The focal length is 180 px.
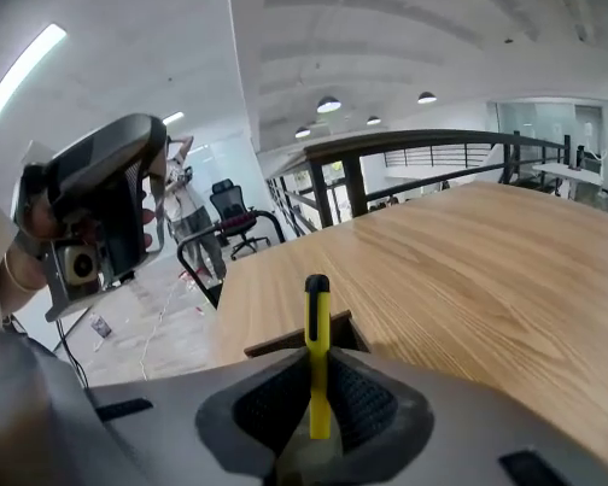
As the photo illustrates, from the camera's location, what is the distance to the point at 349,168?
2.262 feet

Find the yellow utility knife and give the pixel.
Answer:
(317, 362)

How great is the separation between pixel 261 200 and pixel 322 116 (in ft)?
12.398

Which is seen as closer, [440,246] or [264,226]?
[440,246]

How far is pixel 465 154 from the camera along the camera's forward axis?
4174mm

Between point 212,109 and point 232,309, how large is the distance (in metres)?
5.666

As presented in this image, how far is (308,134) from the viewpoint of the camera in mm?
6505

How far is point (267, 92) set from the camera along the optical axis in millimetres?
3980

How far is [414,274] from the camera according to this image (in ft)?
0.895

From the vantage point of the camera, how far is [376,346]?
18.4 centimetres

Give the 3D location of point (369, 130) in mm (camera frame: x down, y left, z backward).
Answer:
(-5021, -2812, -7135)

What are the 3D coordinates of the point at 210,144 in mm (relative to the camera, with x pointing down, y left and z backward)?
(-2711, 2563, -4455)

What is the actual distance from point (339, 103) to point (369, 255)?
4.359 metres

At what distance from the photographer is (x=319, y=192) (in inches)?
28.01

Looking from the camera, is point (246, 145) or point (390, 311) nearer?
point (390, 311)

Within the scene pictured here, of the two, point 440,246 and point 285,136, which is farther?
point 285,136

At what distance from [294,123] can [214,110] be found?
2.861m

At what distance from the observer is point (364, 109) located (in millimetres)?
5593
